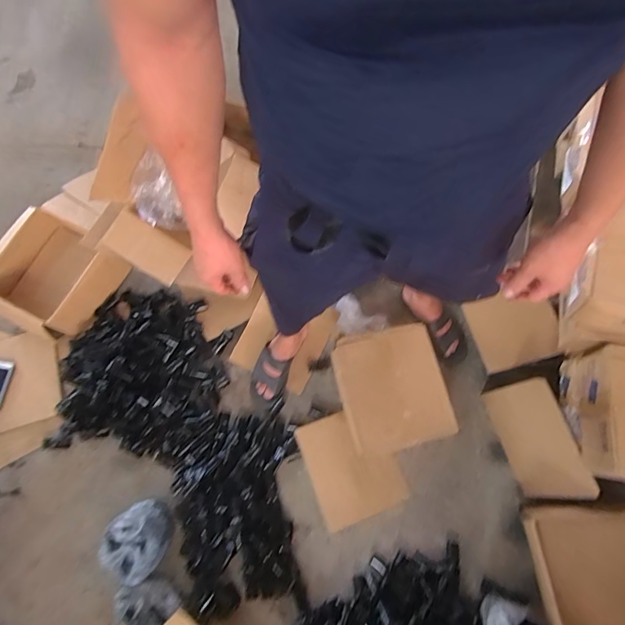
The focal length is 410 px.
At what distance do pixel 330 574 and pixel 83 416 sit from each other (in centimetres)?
88.0

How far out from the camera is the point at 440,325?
1.284 metres

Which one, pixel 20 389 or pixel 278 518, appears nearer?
pixel 278 518

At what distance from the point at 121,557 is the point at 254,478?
436 mm

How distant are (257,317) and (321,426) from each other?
40.1cm

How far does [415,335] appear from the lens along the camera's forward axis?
119.6 cm

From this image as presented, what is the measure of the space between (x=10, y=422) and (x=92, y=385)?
32.1 centimetres

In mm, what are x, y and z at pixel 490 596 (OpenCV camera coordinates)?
(487, 774, 1123)

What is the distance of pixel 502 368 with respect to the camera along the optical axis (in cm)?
119.2

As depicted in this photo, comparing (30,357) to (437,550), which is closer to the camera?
(437,550)

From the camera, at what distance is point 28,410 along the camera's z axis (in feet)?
4.336

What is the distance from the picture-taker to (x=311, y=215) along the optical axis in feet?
1.484

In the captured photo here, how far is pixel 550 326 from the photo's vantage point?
3.868 feet

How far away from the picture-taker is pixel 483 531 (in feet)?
3.890

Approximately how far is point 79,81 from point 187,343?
134.1 cm

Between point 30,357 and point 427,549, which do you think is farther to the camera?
point 30,357

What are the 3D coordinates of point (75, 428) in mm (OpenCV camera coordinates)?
(-744, 364, 1292)

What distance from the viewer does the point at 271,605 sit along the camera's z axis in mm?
1164

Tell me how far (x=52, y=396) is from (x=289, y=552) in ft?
2.945

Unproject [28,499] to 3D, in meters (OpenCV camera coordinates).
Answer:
(-0.882, 0.579, 1.276)

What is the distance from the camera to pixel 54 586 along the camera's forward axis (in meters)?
1.251
